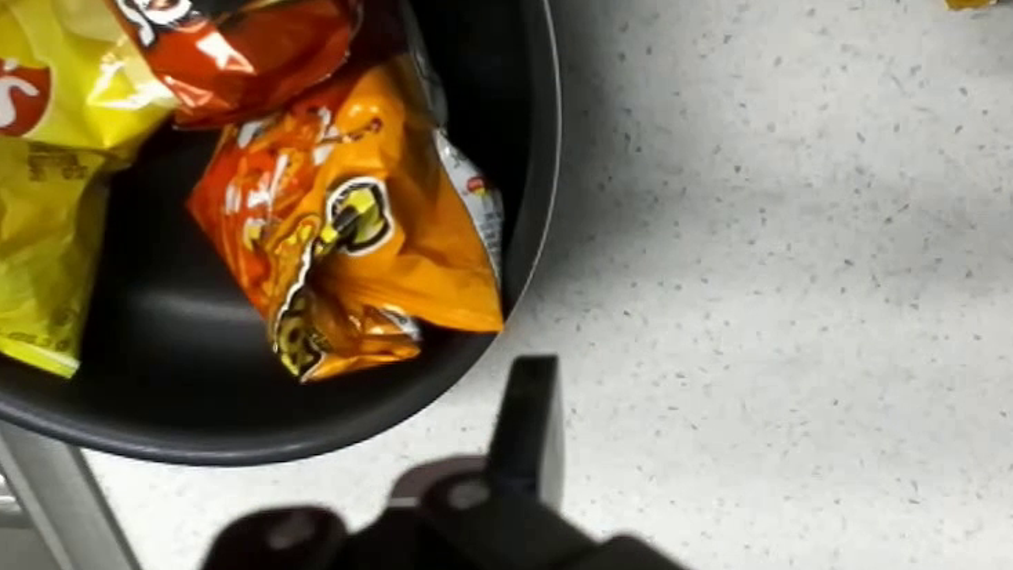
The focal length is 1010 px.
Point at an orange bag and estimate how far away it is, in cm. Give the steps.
Position in the image: (400, 220)
Edges: (297, 102), (415, 355)
Span in pixels = √((415 − 297)² + (355 − 102)²) = 279 px
Real span ≈ 8.0 cm
Distance from the camera = focal length × real span ÷ span in pixels = 1010 × 8.0 ÷ 279 = 29.0 cm
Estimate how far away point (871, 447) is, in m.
0.37
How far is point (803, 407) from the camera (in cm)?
36.4
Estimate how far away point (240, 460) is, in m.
0.33
